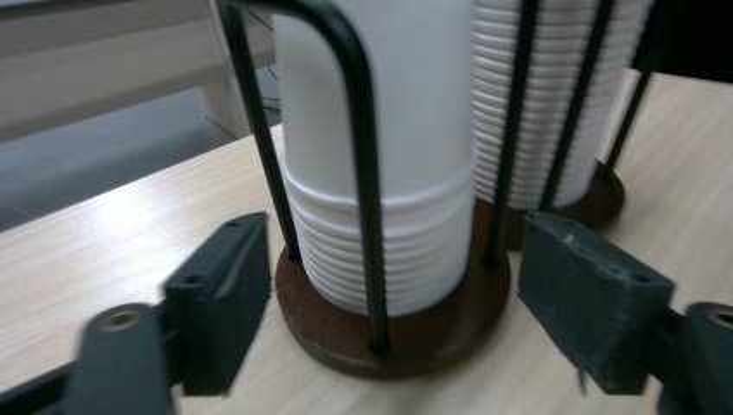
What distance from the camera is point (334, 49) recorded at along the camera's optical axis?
72 mm

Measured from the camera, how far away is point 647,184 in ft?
0.748

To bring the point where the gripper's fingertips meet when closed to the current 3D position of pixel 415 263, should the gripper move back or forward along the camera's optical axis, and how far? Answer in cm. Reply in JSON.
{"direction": "forward", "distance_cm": 1.9}

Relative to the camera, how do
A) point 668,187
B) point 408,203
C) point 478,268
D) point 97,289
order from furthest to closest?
point 668,187 > point 97,289 > point 478,268 > point 408,203

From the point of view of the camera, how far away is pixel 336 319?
149mm

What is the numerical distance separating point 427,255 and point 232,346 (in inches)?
3.12

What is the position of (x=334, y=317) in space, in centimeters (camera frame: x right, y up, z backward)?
(-1.3, -4.4, -15.0)

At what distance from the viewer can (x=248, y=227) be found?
8.1cm

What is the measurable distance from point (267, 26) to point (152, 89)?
0.491 metres

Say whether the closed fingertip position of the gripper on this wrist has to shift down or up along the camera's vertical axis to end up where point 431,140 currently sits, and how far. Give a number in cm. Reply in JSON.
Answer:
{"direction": "up", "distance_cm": 2.7}

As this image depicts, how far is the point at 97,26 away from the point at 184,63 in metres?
0.262

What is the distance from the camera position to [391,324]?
14.5 cm

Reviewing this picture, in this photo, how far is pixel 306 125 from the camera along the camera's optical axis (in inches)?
4.51

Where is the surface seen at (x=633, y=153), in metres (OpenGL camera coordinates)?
(0.185, 0.038, -0.258)

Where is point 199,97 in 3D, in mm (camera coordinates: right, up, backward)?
(-831, 549, -1859)

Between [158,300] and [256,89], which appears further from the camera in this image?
[158,300]

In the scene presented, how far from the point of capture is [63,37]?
3.537ft

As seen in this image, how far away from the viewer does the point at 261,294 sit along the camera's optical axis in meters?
0.085

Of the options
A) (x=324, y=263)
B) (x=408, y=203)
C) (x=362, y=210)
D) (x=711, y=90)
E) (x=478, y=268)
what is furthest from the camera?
(x=711, y=90)

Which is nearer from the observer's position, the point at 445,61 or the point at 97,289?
the point at 445,61

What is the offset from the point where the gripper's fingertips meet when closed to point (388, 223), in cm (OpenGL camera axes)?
(-0.3, 0.2, -0.8)

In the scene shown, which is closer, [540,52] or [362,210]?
[362,210]

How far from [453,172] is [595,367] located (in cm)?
6.9

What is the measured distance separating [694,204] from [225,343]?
0.255m

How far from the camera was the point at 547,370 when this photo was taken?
13.9 centimetres

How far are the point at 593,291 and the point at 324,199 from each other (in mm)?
80

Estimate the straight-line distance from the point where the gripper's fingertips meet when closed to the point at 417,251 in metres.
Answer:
0.019
